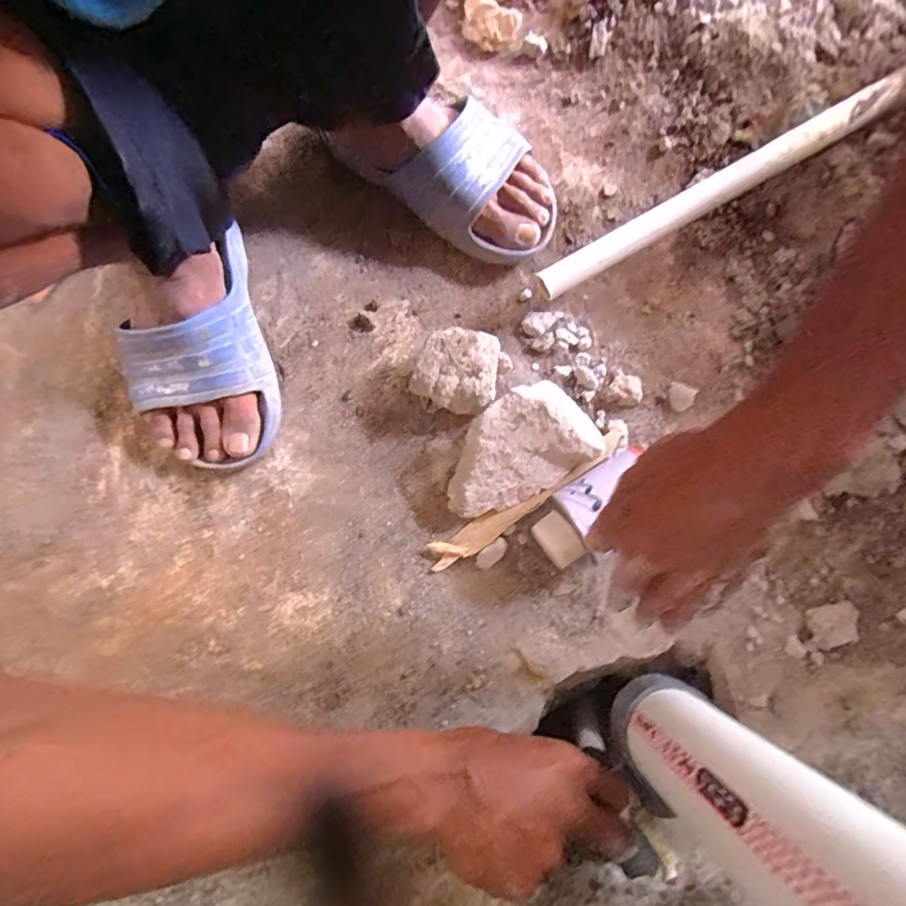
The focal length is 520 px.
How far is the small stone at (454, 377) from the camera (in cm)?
45.1
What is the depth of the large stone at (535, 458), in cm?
43.0
